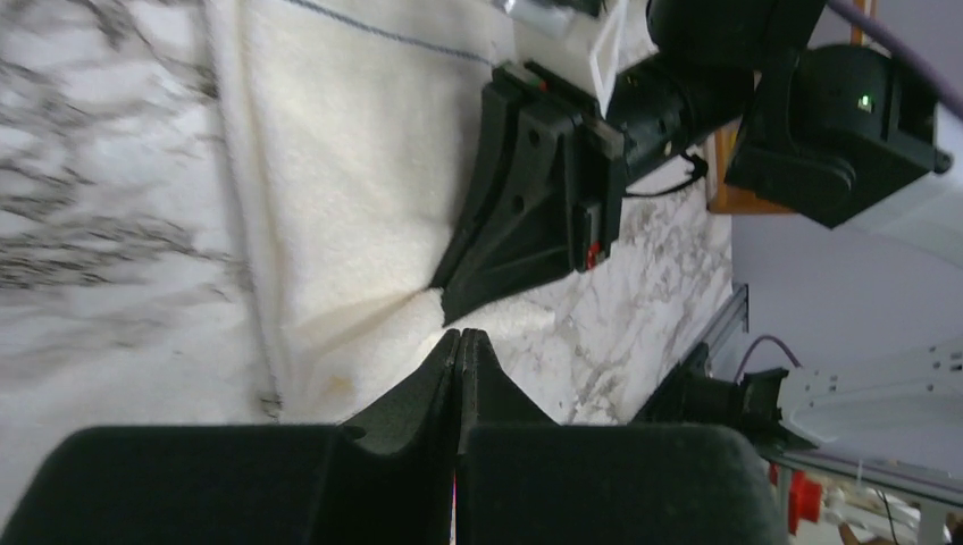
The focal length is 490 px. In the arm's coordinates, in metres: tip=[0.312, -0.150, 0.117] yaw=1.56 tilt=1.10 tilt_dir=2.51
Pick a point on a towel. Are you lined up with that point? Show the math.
Towel: at (352, 76)
Where the gripper would land if lowered straight down: (303, 313)
Offset right in the picture ≈ 0.032 m
Offset up in the picture ≈ 0.108 m
Picture right, in the arm's axes = (cos(yaw), sin(yaw)) = (cos(1.56), sin(1.56)) = (0.011, 1.000)
Picture up, in the arm's axes = (-sin(yaw), cos(yaw)) = (-1.000, 0.011)
Move = offset right · picture right + offset up · picture up = 0.032 · (0.011, 1.000) + 0.108 · (-1.000, 0.011) = (-0.108, 0.033) m
New position = tip + move = (0.312, -0.150) + (-0.108, 0.033) = (0.204, -0.117) m
Distance to move = √((-0.108)² + 0.033²) = 0.113 m
Lined up (within 0.02 m)? 0.113 ≥ 0.02, so no
